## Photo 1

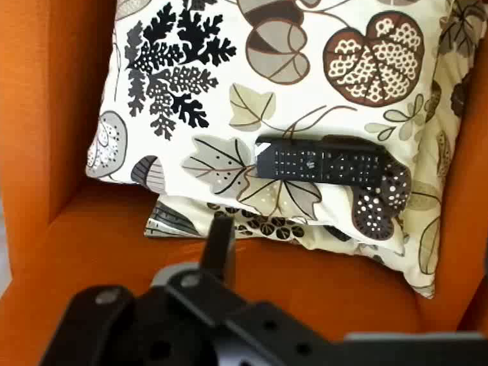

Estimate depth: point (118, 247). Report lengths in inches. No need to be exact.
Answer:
approximately 27 inches
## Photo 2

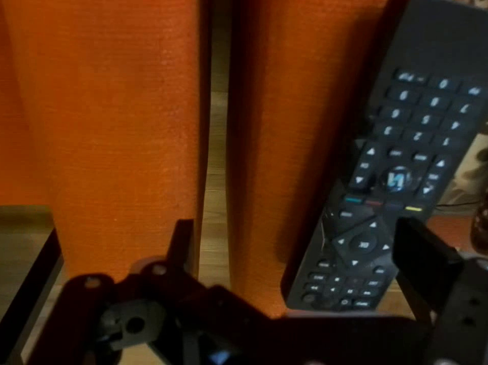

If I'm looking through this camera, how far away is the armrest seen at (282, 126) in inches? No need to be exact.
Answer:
approximately 7 inches
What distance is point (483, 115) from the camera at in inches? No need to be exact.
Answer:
approximately 6 inches
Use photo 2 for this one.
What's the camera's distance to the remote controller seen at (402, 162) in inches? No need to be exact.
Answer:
approximately 7 inches
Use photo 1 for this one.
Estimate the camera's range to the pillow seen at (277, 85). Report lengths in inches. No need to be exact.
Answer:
approximately 22 inches
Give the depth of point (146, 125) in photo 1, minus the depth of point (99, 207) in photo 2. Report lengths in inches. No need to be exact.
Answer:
16 inches
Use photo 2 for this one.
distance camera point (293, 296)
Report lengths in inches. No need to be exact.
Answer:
approximately 8 inches
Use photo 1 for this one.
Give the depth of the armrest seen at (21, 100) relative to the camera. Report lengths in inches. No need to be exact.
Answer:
approximately 25 inches
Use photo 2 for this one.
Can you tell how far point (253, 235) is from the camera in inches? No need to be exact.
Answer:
approximately 9 inches
